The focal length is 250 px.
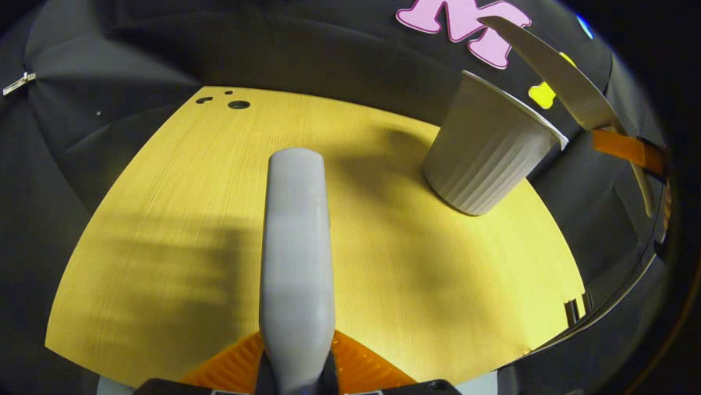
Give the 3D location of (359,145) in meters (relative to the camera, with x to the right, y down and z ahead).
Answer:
(0.021, -0.125, 0.523)

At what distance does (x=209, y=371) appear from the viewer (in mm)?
69

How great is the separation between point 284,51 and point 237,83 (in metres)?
0.180

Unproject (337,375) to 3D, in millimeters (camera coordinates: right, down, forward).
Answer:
(-1, 86, 82)

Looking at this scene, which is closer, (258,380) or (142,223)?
(258,380)

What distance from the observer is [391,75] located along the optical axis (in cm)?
59.9

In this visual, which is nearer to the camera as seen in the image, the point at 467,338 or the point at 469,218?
the point at 467,338

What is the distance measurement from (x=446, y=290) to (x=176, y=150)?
516 mm

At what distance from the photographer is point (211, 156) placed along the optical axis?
0.375 metres

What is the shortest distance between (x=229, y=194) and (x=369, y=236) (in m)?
0.211

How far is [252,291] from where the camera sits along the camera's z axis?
0.235m

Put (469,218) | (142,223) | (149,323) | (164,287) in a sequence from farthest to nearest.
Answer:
1. (469,218)
2. (142,223)
3. (164,287)
4. (149,323)

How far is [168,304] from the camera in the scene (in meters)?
0.188

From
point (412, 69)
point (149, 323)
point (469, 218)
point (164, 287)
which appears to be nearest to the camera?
point (149, 323)

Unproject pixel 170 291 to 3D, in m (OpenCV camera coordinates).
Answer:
(-0.190, 0.115, 0.199)

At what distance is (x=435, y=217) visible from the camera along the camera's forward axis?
0.425 m

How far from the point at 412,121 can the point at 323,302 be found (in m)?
0.743

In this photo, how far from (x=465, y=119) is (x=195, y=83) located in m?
0.675

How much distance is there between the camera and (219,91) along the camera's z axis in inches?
22.90

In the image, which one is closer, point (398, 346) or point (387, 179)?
point (398, 346)

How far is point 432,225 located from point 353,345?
0.325m

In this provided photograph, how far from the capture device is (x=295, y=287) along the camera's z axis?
0.103 metres

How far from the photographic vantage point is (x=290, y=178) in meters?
0.136
